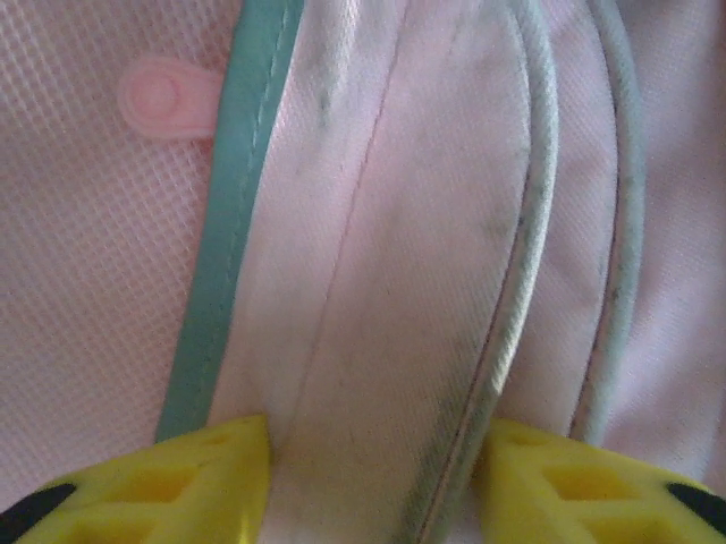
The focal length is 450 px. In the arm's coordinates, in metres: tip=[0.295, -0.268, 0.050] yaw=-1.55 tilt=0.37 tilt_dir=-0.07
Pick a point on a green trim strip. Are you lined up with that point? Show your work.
Green trim strip: pixel (266, 31)
Going straight down, the gripper lands at: (367, 437)
Offset right in the picture ≈ -0.016 m
Offset up in the picture ≈ 0.076 m
Picture right, in the arm's axes = (cos(yaw), sin(yaw)) = (cos(-1.55), sin(-1.55)) = (0.021, -1.000)
Picture up, in the arm's axes = (-sin(yaw), cos(yaw)) = (1.000, 0.021)
Move = offset right * picture right + offset up * picture up = -0.016 * (0.021, -1.000) + 0.076 * (1.000, 0.021) = (0.076, 0.018) m
New position = tip + move = (0.295, -0.268) + (0.076, 0.018) = (0.371, -0.250) m
Distance to move = sqrt(0.076^2 + 0.018^2) = 0.078 m
Lined up (within 0.02 m)? 0.078 >= 0.02, so no
